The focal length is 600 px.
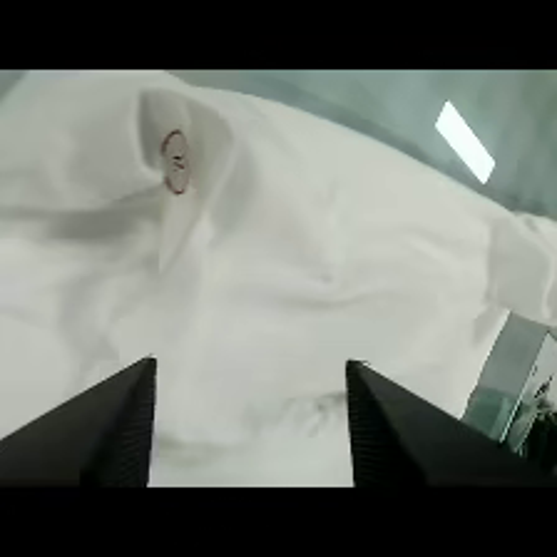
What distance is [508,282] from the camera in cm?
63.4

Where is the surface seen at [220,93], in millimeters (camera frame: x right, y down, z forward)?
(-18, -89, 271)

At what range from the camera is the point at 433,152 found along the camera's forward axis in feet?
1.431

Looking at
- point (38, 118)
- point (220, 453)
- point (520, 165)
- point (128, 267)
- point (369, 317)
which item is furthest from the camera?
point (520, 165)

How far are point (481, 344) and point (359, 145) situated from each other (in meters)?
0.344

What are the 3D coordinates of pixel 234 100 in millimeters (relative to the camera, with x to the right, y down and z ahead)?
(-11, -88, 279)

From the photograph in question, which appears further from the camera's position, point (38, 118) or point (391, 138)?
point (391, 138)

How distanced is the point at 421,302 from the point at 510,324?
267mm

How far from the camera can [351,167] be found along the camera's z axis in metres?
0.367

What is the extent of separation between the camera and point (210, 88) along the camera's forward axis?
0.266 metres

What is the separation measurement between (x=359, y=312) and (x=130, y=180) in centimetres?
23.4

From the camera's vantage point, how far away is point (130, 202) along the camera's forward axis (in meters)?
0.255

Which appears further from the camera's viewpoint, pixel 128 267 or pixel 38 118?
pixel 128 267

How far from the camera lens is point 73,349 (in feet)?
0.839

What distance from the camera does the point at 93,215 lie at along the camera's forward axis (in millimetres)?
243

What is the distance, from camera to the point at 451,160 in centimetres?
46.1

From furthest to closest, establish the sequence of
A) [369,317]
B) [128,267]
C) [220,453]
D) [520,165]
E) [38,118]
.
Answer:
[520,165] > [369,317] > [220,453] > [128,267] > [38,118]

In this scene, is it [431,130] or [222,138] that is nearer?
[222,138]

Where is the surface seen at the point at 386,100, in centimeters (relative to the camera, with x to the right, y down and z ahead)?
(7.9, -11.7, 37.0)

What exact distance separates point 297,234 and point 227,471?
0.516 feet

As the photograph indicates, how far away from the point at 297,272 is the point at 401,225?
0.117 meters

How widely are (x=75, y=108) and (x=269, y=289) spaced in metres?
0.162

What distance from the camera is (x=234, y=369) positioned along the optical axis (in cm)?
34.7
